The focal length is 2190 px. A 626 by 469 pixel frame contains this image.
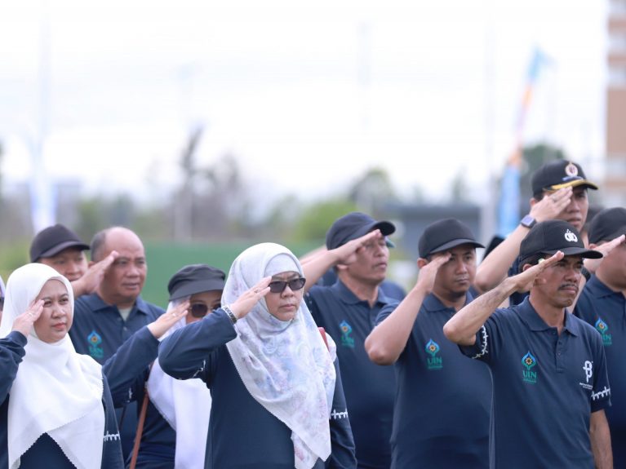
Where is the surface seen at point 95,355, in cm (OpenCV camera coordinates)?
(-138, 77, 1395)

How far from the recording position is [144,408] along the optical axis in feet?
41.9

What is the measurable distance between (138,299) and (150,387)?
2.08 m

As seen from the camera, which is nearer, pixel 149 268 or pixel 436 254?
pixel 436 254

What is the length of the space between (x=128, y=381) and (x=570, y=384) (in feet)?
8.88

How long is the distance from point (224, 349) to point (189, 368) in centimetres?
49

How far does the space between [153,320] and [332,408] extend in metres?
4.00

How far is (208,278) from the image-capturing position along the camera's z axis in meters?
12.9

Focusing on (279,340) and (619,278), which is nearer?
(279,340)

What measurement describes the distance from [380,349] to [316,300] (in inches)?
108

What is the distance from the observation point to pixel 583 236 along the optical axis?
15120mm

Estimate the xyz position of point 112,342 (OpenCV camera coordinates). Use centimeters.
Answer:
(-129, 70, 1410)

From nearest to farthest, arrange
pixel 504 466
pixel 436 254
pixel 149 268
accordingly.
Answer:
pixel 504 466 < pixel 436 254 < pixel 149 268

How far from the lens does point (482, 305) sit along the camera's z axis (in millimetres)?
10124

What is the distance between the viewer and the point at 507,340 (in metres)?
10.7

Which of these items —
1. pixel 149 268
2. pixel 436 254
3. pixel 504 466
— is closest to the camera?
pixel 504 466

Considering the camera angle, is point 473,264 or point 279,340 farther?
point 473,264

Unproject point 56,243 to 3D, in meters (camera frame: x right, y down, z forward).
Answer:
(-1.77, 0.06, 15.17)

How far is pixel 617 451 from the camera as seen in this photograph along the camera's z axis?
41.6 feet

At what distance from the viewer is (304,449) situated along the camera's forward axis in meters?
10.4

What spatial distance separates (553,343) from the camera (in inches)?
424

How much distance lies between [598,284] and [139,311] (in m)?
3.15

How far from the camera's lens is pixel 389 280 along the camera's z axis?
18744mm
